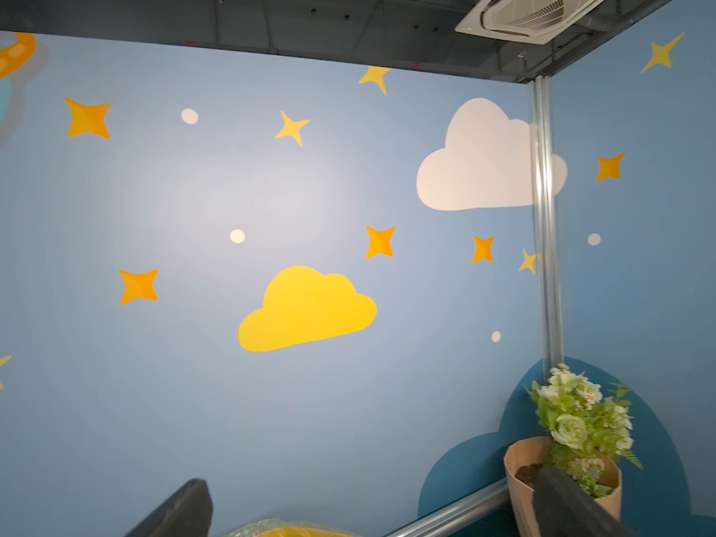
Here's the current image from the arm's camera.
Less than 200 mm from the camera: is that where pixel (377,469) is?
no

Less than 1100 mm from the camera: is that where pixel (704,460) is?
yes

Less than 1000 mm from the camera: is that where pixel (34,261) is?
yes

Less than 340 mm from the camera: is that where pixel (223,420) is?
no

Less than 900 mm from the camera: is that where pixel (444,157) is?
yes

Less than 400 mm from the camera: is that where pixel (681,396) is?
no

